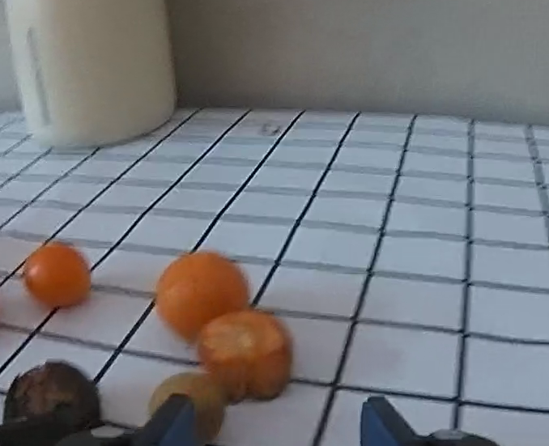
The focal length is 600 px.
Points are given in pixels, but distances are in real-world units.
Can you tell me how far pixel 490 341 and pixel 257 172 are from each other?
213 millimetres

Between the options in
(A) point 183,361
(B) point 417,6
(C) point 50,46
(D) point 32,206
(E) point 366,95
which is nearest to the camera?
(A) point 183,361

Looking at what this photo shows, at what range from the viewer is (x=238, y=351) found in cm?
21.4

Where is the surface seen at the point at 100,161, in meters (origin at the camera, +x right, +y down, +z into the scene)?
(-0.134, -0.048, 0.452)

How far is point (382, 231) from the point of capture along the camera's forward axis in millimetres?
328

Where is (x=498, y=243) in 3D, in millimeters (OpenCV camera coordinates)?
(120, 10, 309)

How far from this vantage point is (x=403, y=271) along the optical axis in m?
0.291

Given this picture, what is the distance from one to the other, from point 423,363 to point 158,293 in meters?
0.113

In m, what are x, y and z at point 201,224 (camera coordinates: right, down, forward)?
(-0.042, 0.001, 0.350)

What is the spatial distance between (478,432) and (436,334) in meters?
0.057

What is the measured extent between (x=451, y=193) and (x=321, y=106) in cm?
20.0

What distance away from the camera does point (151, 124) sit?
19.24 inches

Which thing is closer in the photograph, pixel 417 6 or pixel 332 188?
pixel 332 188

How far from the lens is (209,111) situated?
0.534 metres

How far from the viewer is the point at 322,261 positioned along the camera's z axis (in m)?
0.305

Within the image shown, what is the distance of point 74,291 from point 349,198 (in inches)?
6.81

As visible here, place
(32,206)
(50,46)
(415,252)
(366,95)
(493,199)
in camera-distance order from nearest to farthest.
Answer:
(415,252) → (493,199) → (32,206) → (50,46) → (366,95)

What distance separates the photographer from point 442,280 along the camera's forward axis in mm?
283

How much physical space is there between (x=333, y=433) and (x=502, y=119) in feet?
1.210

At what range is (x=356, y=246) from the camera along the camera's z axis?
315 millimetres

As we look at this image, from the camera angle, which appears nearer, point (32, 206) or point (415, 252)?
point (415, 252)

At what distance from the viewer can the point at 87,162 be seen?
1.488 ft

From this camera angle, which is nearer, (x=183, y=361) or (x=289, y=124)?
(x=183, y=361)
